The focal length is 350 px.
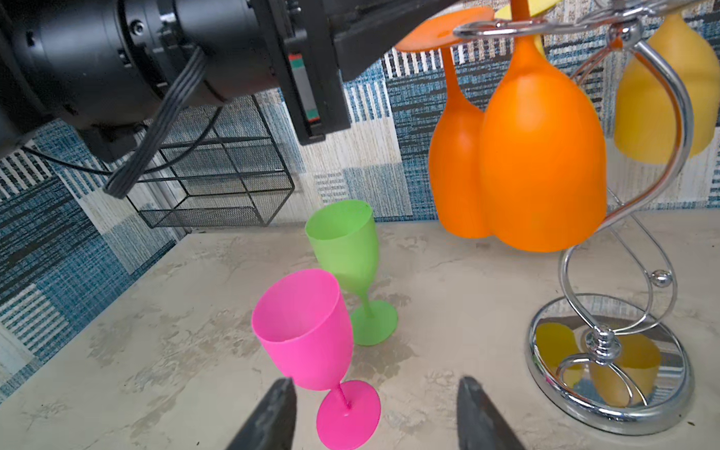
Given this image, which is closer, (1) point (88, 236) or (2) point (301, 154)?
(2) point (301, 154)

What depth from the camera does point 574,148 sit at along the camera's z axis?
0.191m

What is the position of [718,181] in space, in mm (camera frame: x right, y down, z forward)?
(532, -61, 486)

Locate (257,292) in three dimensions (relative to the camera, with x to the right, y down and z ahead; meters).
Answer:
(-0.181, 0.111, 0.638)

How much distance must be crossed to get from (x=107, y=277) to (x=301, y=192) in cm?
47.2

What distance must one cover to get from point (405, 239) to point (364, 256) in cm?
24.2

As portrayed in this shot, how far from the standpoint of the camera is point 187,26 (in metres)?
0.145

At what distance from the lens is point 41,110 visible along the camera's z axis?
16.1 cm

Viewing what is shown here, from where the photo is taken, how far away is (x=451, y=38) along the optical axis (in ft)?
0.718

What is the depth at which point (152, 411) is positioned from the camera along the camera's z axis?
0.497 m

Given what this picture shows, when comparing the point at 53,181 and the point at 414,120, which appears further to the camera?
the point at 53,181

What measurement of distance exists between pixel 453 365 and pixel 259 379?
25.7 centimetres

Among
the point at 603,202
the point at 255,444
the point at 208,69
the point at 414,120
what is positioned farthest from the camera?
the point at 414,120

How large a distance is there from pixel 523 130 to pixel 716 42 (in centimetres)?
45.0

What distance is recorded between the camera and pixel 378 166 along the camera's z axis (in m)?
0.676

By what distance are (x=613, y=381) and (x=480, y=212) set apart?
213 mm

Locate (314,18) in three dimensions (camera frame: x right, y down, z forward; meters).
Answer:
(-0.018, -0.080, 0.141)

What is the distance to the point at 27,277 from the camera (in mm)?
688

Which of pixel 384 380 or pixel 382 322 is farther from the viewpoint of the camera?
pixel 382 322

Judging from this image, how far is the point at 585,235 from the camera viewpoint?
22.2 centimetres

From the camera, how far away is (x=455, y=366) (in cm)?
41.6

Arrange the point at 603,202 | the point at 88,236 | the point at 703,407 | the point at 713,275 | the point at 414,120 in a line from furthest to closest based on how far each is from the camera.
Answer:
the point at 88,236
the point at 414,120
the point at 713,275
the point at 703,407
the point at 603,202

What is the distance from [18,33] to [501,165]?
243 mm
